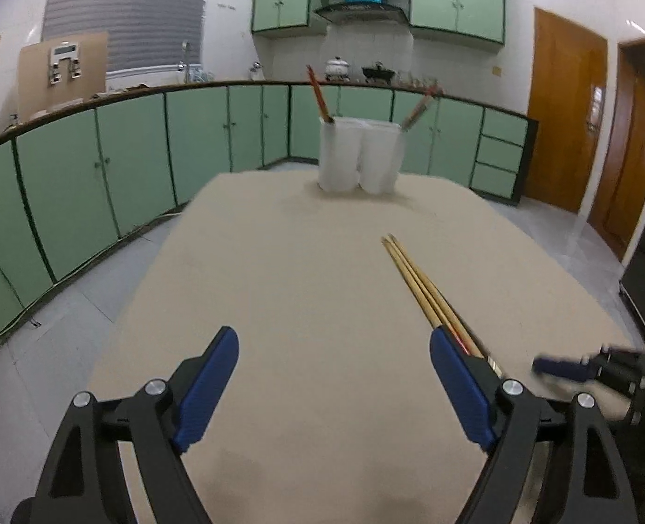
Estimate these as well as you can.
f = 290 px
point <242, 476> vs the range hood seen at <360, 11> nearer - Point <242, 476>
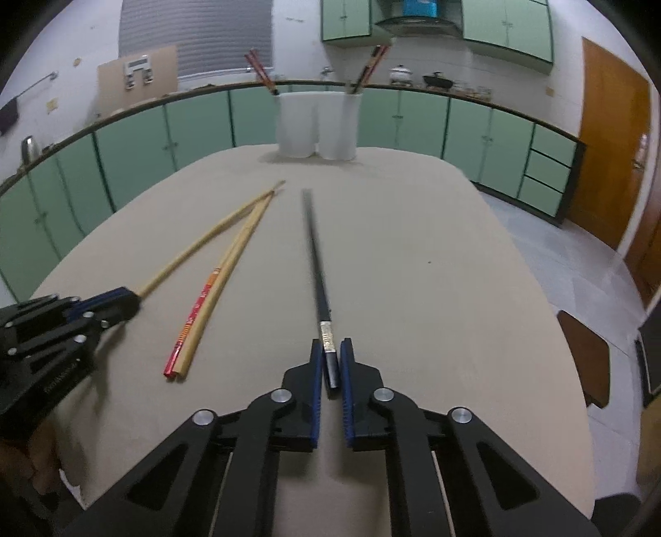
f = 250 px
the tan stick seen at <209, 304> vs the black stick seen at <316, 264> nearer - The tan stick
